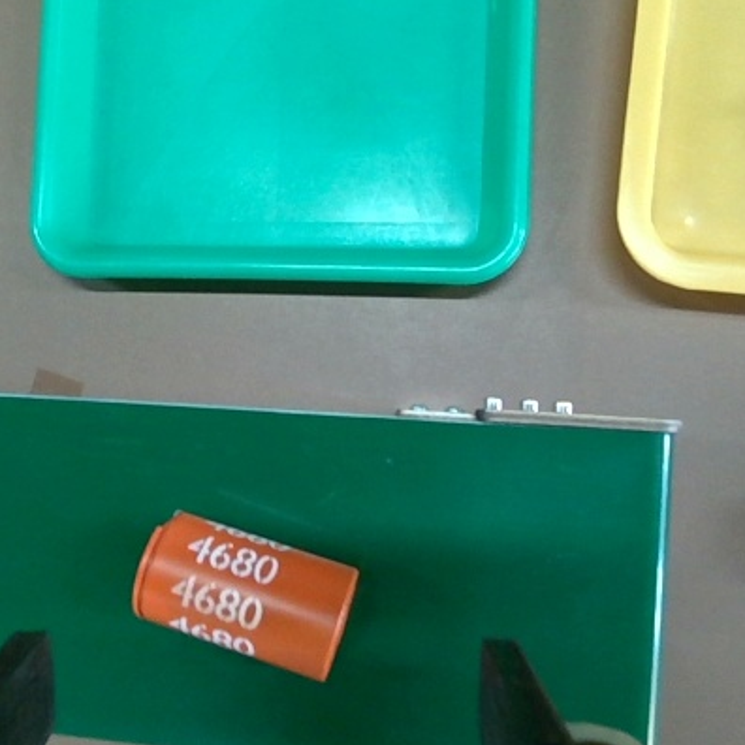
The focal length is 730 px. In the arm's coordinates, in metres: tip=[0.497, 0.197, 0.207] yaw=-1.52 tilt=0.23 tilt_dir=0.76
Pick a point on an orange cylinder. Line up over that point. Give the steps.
Orange cylinder: pixel (264, 599)
Spot straight below the gripper: (317, 589)
Error right in the image ≈ -0.017 m
Error up in the image ≈ -0.002 m
Image right, in the arm's axes = (cos(yaw), sin(yaw)) = (cos(-1.52), sin(-1.52)) = (0.051, -0.999)
Image up, in the arm's axes = (-sin(yaw), cos(yaw)) = (0.999, 0.051)
Move = error right × image right + error up × image up = -0.017 × (0.051, -0.999) + (-0.002) × (0.999, 0.051) = (-0.003, 0.017) m
Target = tip + move = (0.497, 0.197) + (-0.003, 0.017) = (0.494, 0.214) m
Length of the move = √((-0.003)² + 0.017²) = 0.017 m
Lined up before the move (within 0.02 m)? 0.017 < 0.02, so yes
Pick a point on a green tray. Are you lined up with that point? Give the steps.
Green tray: pixel (271, 106)
Spot straight below the gripper: (317, 589)
Error right in the image ≈ -0.042 m
Error up in the image ≈ 0.224 m
Image right, in the arm's axes = (cos(yaw), sin(yaw)) = (cos(-1.52), sin(-1.52)) = (0.051, -0.999)
Image up, in the arm's axes = (-sin(yaw), cos(yaw)) = (0.999, 0.051)
Move = error right × image right + error up × image up = -0.042 × (0.051, -0.999) + 0.224 × (0.999, 0.051) = (0.222, 0.053) m
Target = tip + move = (0.497, 0.197) + (0.222, 0.053) = (0.719, 0.250) m
Length of the move = √(0.222² + 0.053²) = 0.228 m
Lined up (within 0.02 m)? 0.228 ≥ 0.02, so no
